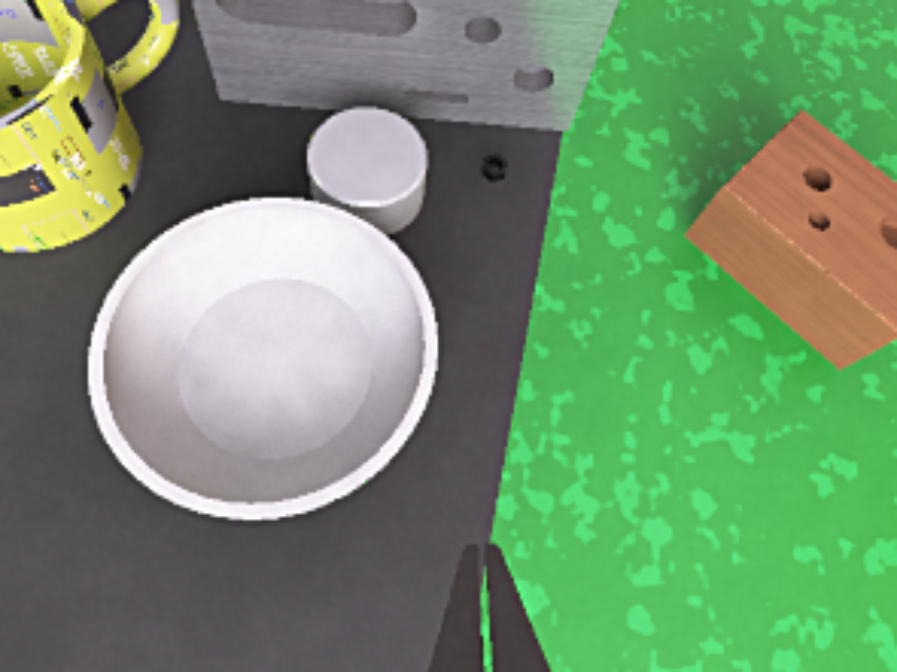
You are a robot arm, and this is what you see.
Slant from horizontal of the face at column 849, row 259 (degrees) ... 0
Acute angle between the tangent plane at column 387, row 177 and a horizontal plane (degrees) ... 0
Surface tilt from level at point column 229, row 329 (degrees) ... 0
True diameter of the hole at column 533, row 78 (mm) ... 16
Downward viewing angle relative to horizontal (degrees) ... 69
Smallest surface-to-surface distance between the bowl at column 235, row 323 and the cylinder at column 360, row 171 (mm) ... 5
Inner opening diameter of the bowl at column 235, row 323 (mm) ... 97
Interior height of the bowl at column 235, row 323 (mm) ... 21
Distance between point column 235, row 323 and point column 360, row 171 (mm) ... 68
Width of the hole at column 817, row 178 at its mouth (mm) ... 11
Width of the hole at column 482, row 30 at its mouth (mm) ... 13
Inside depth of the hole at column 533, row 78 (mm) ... 10
